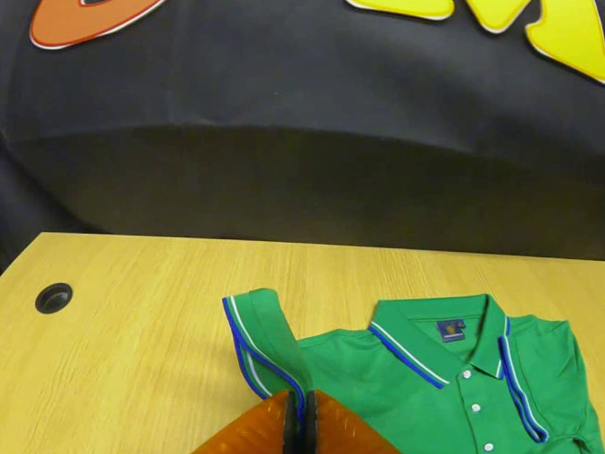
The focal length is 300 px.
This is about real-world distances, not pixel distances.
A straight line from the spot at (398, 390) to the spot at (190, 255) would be 28cm long.
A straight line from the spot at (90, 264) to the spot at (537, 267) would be 64cm long.
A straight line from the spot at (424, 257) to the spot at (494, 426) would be 25cm long.
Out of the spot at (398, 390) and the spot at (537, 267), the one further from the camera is the spot at (537, 267).
